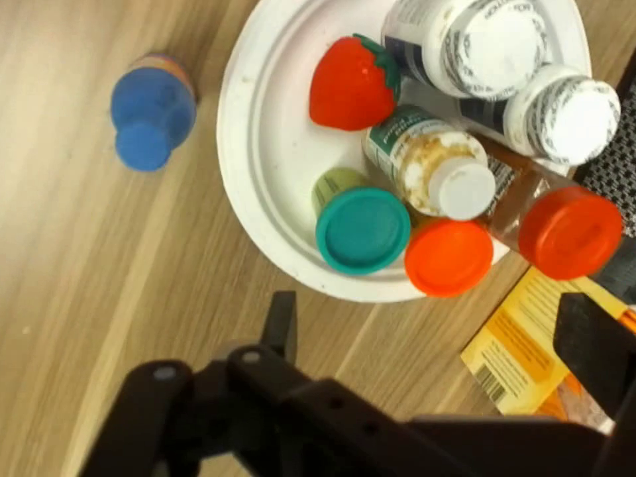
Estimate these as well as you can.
(1) I'm wondering how far the plate at (x=233, y=152) is from the spot at pixel (x=110, y=247). Use cm. Format: JSON
Solution: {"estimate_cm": 9.7}
(2) what depth is the plate at (x=233, y=152) at
Use cm. Format: JSON
Solution: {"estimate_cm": 25.6}
(3) Hey, which is nearer the camera, the spot at pixel (x=206, y=271) or the spot at pixel (x=513, y=161)? Format: JSON
Solution: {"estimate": "spot at pixel (x=513, y=161)"}
(4) What distance separates the spot at pixel (x=26, y=90) from the camera? Use cm. Format: JSON
Solution: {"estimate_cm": 24.3}
(5) Tell me how far into the scene the spot at pixel (x=30, y=50) sits, measured from the camera. Use cm. Format: JSON
Solution: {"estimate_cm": 23.6}
(6) In this photo, does the spot at pixel (x=110, y=247) lie less than 60 centimetres from the point the shot was taken from? Format: JSON
Solution: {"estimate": true}
(7) Range to the spot at pixel (x=148, y=401)? Use cm. Format: JSON
Solution: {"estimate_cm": 9.9}
